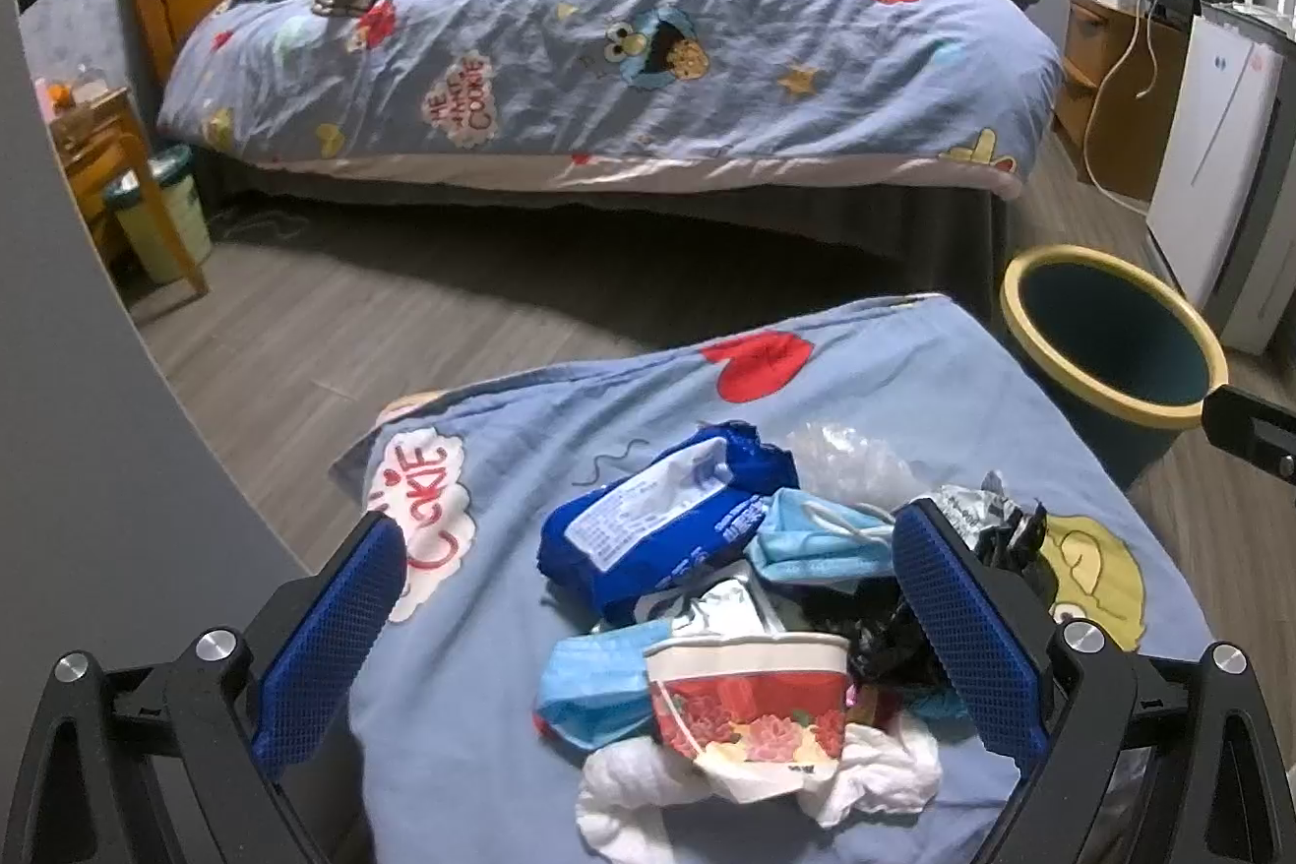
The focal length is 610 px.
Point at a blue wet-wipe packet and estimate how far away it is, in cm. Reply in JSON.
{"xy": [627, 539], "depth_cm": 29.5}
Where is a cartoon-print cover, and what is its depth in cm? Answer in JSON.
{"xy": [834, 46], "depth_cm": 62.0}
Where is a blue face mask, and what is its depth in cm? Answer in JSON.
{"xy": [812, 539], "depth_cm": 28.5}
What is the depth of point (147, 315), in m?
1.055
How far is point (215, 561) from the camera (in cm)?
21.6
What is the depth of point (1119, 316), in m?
0.536
